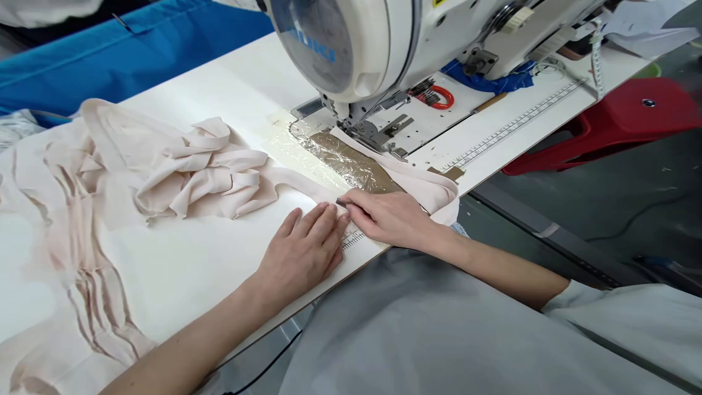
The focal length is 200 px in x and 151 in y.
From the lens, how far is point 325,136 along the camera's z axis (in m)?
0.311

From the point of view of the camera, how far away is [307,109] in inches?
12.61

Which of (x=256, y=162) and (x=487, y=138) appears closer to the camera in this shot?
(x=256, y=162)

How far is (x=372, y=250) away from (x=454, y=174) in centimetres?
19.4

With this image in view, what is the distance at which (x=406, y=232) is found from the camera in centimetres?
21.9

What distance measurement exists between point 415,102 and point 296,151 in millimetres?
226

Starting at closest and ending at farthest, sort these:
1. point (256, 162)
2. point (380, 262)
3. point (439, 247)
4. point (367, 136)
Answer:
point (439, 247) → point (256, 162) → point (367, 136) → point (380, 262)

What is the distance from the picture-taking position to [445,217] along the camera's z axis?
0.918 ft

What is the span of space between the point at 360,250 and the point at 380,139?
22.4 cm

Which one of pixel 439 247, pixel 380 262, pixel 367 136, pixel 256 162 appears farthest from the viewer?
pixel 380 262

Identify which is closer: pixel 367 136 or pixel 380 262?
pixel 367 136

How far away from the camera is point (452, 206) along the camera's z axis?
281 mm

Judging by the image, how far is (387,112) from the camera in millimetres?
327

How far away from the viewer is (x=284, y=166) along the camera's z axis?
11.58 inches

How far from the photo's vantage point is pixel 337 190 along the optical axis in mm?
294

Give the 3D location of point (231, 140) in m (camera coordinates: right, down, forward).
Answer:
(-0.195, -0.122, 0.297)

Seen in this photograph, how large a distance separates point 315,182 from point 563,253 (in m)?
1.398

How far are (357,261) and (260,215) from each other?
0.161 m

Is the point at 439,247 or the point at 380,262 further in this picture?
the point at 380,262

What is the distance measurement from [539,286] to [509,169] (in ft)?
3.665

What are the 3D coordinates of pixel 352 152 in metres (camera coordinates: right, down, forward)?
(0.002, -0.095, 0.306)

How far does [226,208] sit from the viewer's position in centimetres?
26.2

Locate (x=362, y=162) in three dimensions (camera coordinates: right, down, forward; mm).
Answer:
(16, -71, 303)
